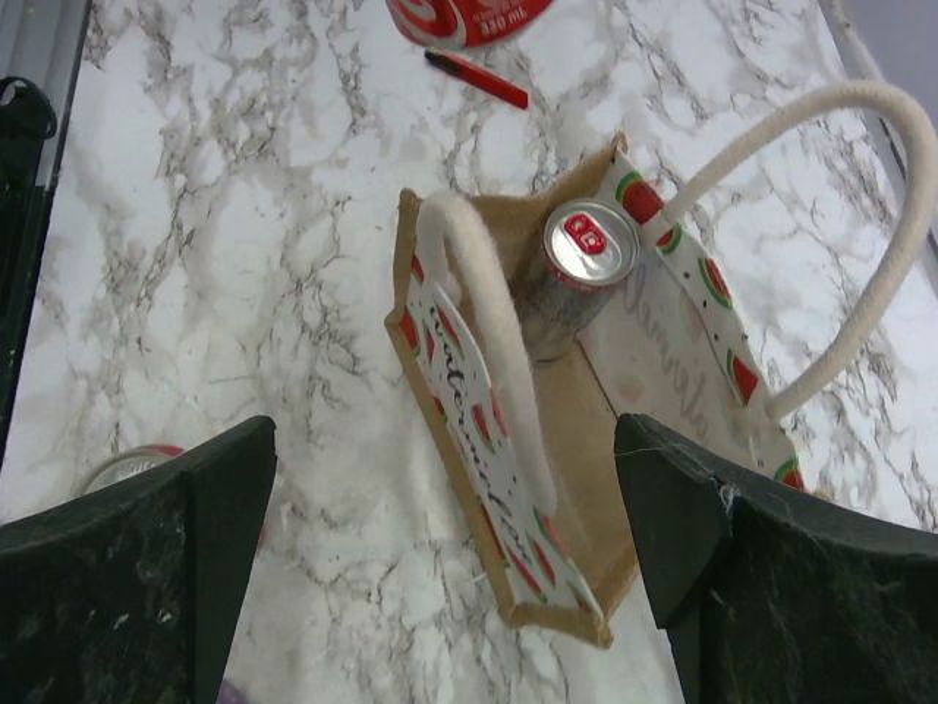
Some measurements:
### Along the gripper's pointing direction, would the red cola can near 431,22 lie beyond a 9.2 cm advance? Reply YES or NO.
YES

